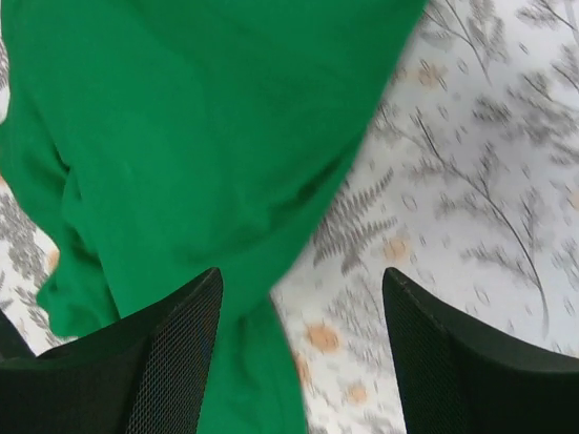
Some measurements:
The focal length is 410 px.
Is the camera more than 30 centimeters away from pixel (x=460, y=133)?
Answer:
no
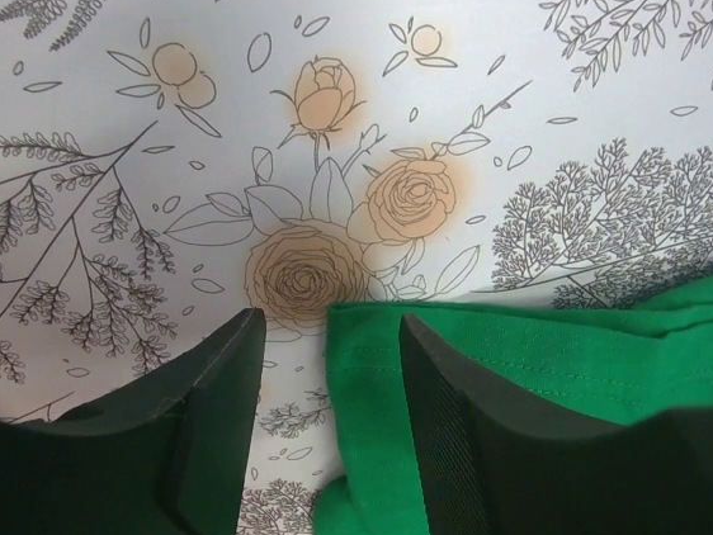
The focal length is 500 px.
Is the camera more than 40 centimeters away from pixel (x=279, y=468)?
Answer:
no
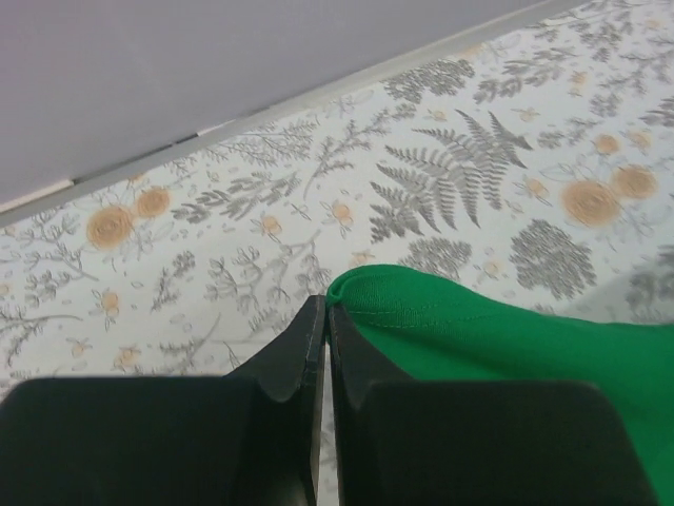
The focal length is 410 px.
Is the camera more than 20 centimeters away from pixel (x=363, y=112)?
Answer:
yes
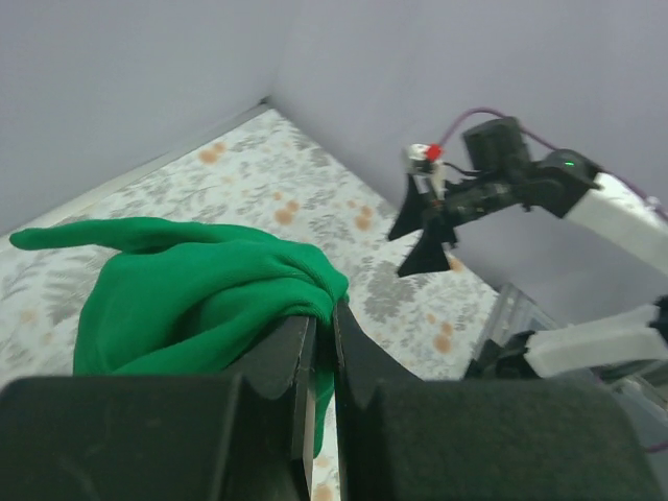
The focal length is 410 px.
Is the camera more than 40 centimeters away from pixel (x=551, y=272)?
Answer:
yes
